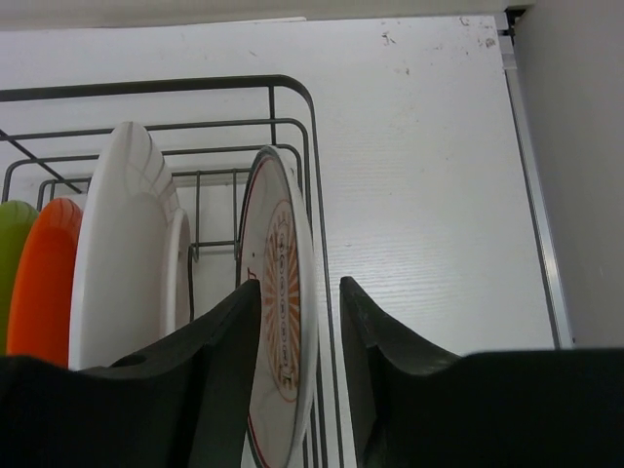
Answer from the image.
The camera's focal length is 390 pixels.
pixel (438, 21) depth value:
15 inches
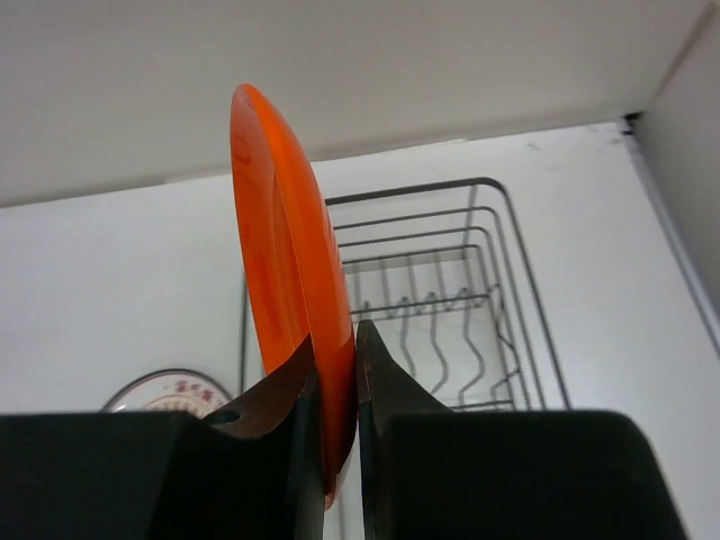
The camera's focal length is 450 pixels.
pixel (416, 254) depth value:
20 inches
